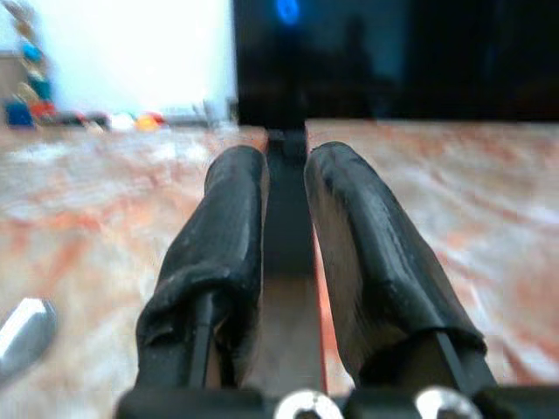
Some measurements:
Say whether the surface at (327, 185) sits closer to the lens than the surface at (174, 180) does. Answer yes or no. Yes
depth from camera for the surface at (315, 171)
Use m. 0.089 metres
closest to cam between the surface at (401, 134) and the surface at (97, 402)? The surface at (97, 402)
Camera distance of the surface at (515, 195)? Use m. 0.499 metres
